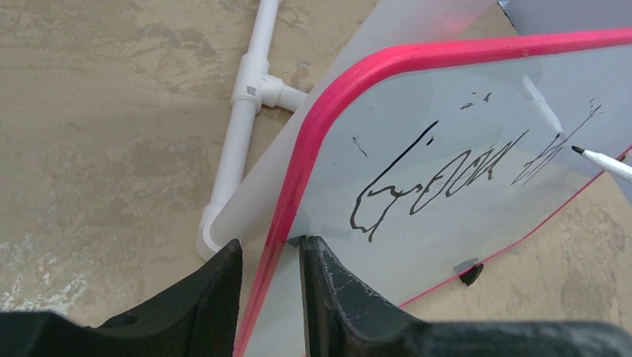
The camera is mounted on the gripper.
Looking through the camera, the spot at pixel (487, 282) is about 19 inches away.
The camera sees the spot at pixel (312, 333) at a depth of 4 inches.
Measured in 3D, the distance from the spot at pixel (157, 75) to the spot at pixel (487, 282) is 18 inches.
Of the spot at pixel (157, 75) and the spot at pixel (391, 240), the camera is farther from the spot at pixel (157, 75).
